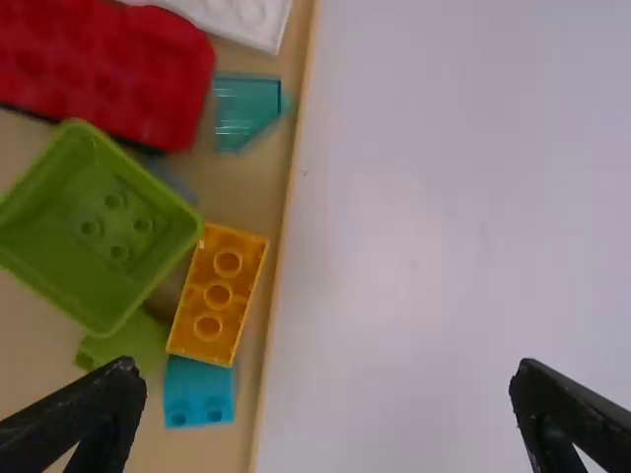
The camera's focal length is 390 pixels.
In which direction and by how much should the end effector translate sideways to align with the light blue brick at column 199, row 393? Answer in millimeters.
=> left: 59
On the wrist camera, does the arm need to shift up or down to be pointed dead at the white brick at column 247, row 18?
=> up
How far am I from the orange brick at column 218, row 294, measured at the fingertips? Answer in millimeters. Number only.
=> 102
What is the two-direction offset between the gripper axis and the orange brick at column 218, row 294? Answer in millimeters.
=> left: 51 / down: 31
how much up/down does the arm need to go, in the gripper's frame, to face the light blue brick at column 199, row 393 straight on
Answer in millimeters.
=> down: 73
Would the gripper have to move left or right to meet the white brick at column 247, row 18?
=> left
